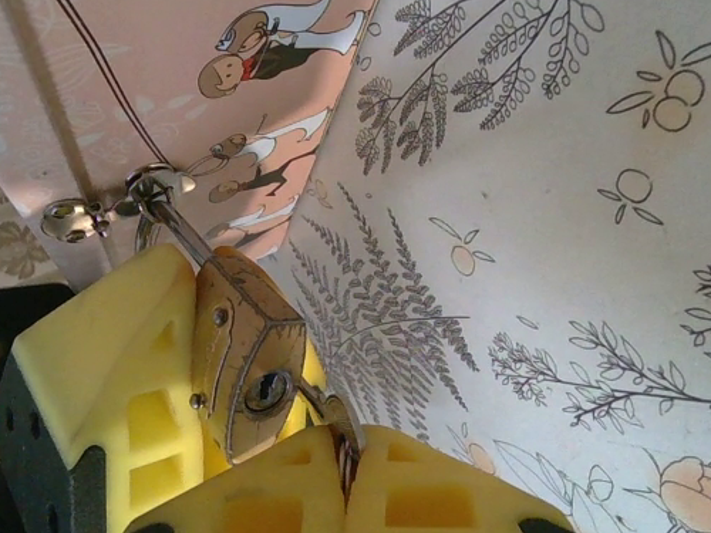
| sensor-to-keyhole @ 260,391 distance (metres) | 0.10 |
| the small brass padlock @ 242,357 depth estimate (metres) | 0.09 |
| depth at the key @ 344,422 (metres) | 0.09 |
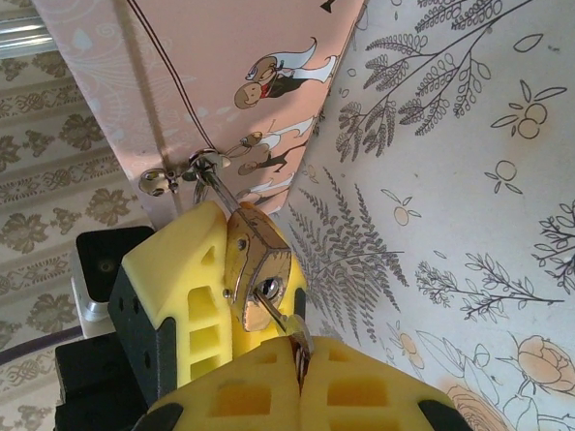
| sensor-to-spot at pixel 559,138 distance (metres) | 0.08 |
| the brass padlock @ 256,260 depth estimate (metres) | 0.11 |
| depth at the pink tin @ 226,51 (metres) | 0.11 |
